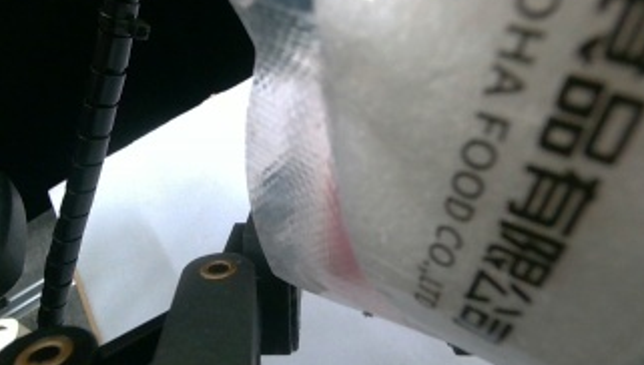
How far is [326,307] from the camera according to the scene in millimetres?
217

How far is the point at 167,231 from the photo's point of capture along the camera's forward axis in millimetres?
268

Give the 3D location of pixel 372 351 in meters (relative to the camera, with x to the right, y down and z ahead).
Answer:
(0.023, 0.077, 0.200)

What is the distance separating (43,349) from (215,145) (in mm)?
251

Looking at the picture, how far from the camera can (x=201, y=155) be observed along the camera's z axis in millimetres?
306

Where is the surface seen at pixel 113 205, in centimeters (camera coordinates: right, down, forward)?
(-13.9, 1.5, 29.0)

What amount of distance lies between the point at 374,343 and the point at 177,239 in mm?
133

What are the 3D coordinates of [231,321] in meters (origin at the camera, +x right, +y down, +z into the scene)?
(-0.015, 0.023, 0.071)

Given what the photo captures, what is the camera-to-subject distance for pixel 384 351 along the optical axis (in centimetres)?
19.9

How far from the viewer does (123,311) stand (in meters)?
0.239

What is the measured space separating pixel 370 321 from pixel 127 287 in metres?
0.140

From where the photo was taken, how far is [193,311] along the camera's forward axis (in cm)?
7.3

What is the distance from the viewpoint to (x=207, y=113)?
336 millimetres

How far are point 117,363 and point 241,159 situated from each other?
229 millimetres

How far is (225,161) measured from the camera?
298mm

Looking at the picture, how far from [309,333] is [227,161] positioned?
13.7 cm

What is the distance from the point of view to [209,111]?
0.337 meters
